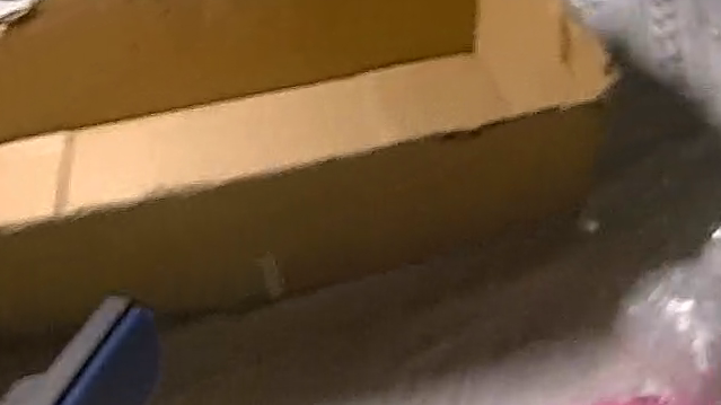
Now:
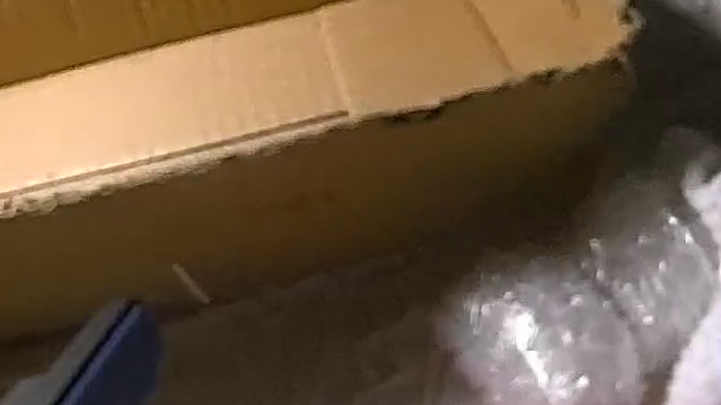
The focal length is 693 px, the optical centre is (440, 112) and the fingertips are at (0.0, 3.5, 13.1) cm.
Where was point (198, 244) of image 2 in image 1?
[269, 244]
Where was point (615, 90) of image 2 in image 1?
[602, 130]
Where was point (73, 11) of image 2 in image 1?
[153, 66]
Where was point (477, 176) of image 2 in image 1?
[500, 188]
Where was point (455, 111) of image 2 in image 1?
[489, 133]
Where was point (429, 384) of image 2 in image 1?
[460, 356]
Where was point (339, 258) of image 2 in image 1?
[388, 258]
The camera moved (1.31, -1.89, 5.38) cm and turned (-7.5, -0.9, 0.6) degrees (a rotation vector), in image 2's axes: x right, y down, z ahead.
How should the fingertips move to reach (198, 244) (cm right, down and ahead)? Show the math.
Match in image 1: (269, 244)
Lens distortion: too large to triangulate
Depth by eye: about 14.3 cm
Right of the camera: about -5.3 cm
Down from the camera: about 2.9 cm
From the fingertips = (right, down, depth) - fingertips = (-5.3, 2.9, 14.3) - (0.0, 3.5, 13.1) = (-5.3, -0.6, 1.2) cm
Between the fingers? no
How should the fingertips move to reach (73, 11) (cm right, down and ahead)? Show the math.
Match in image 1: (153, 66)
Lens distortion: too large to triangulate
Depth by eye: about 22.0 cm
Right of the camera: about -13.1 cm
Down from the camera: about -3.6 cm
From the fingertips = (right, down, depth) - fingertips = (-13.1, -3.6, 22.0) - (0.0, 3.5, 13.1) = (-13.1, -7.1, 8.9) cm
Between the fingers? no
